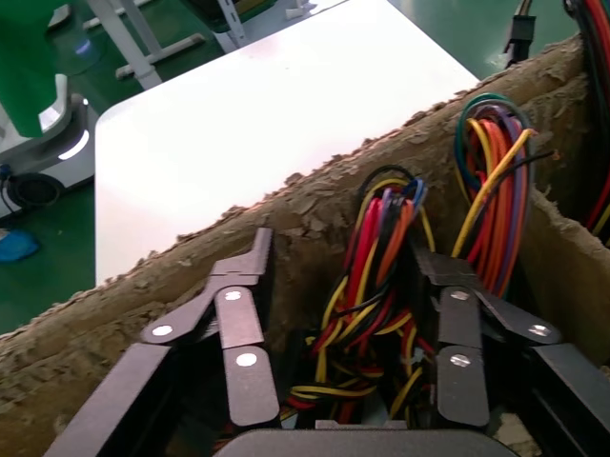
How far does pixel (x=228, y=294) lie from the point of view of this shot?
0.115m

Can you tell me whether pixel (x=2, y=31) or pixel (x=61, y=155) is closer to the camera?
Pixel (x=2, y=31)

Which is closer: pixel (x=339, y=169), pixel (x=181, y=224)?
Pixel (x=339, y=169)

